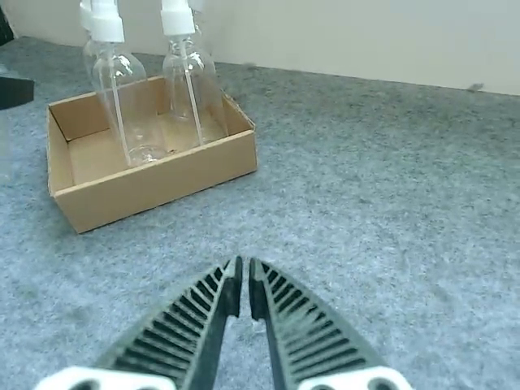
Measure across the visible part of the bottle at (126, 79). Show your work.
Actual size ≈ 4.1 cm
Endpoints: (96, 91), (145, 72)
Size in pixels = sqrt((145 - 96)^2 + (91 - 72)^2) = 53 px
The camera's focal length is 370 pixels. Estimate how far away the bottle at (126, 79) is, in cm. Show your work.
Depth = focal length * actual size / size in pixels = 370 * 4.1 / 53 = 28.6 cm
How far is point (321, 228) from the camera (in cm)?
26.4
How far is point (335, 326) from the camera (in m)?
0.09
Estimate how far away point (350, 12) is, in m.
0.39
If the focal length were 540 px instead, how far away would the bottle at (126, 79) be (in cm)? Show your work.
Depth = focal length * actual size / size in pixels = 540 * 4.1 / 53 = 41.8 cm
